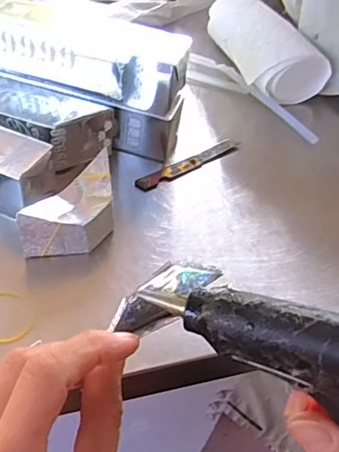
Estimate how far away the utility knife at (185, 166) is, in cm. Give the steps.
Edge pixels: (136, 188), (235, 143)
Physical size across the view ≈ 8.9 cm
Size in the image = √((235 - 136)² + (188 - 143)²) = 109 px
Focal length ≈ 510 px
Depth = focal length · physical size / size in the image = 510 · 8.9 / 109 = 41.6 cm
